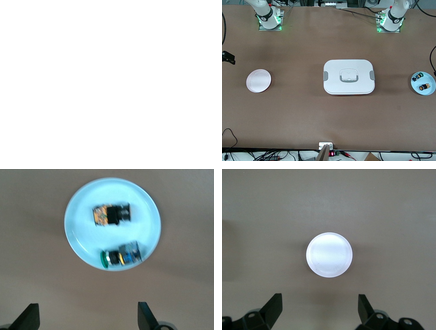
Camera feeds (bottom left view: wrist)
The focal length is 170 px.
**Question:** what is distance of the green-capped switch @ (x=121, y=257) to the camera
Measure in m. Tell me briefly.
**Answer:** 0.326m.

**Question:** Which has the larger depth value, the surface at (x=166, y=320) or the surface at (x=200, y=170)? Tell me briefly.
**Answer:** The surface at (x=166, y=320), I'd say.

**Question:** The orange switch @ (x=111, y=214) and the surface at (x=200, y=231): distance (m)? Tell me briefly.
**Answer:** Around 0.177m.

**Question:** At what distance from the camera does the orange switch @ (x=111, y=214) appear (m)? Tell me briefly.
**Answer:** Maybe 0.296m.

**Question:** By what amount is the surface at (x=211, y=272) deeper than the blue plate @ (x=145, y=205) (m)? Tell me briefly.
**Answer:** Around 0.048m, I think.

**Question:** How much distance lies between the green-capped switch @ (x=121, y=257) and the surface at (x=91, y=316), point to point (m)? Tell me briefly.
**Answer:** I get 0.214m.

**Question:** How far is the surface at (x=91, y=316) from where the picture was taken (m)? Tell me briefly.
**Answer:** It's 0.449m away.

